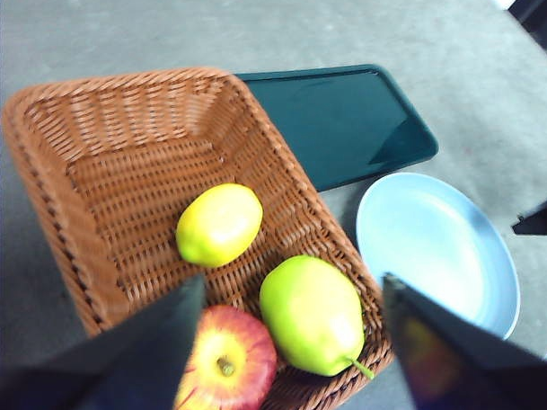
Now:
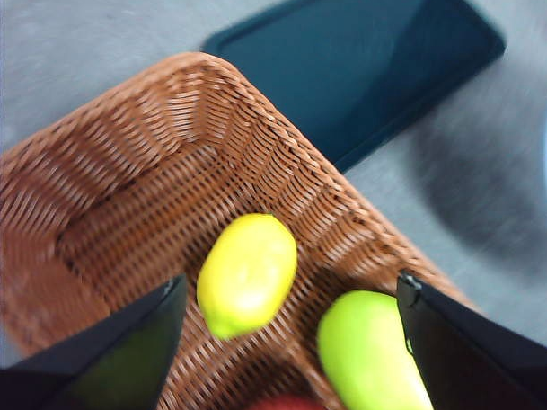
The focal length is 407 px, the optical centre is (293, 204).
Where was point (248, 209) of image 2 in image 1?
hidden
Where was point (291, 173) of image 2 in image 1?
[270, 170]
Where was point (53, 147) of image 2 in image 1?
[98, 92]
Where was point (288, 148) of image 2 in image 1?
[273, 150]
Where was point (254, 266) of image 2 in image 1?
[231, 212]
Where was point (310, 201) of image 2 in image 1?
[279, 194]
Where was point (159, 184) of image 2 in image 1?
[163, 154]
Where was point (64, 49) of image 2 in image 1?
[115, 47]
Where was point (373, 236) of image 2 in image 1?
[321, 225]
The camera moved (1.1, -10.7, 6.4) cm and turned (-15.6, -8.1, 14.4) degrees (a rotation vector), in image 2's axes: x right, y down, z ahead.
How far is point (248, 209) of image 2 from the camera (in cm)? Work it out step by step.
Match in image 1: hidden, so can't triangulate
Depth by eye ≈ 30.5 cm
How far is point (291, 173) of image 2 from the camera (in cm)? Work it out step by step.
Match in image 1: (270, 170)
Lens distortion: small
Corrected for the turn = (270, 170) rotated by (15.6, 8.1, -14.4) degrees = (305, 54)
Parallax in y = 54 - 173 = -119 px
Pixels from centre = 54 - 204 = -150 px
Depth = (focal length × move down - pixels from centre × move ahead) / parallax = (407 × (-10.7) - (-150) × 6.4) / (-119) = (-4354.9 - (-960)) / (-119) = -3394.9 / (-119) = 28.5 cm
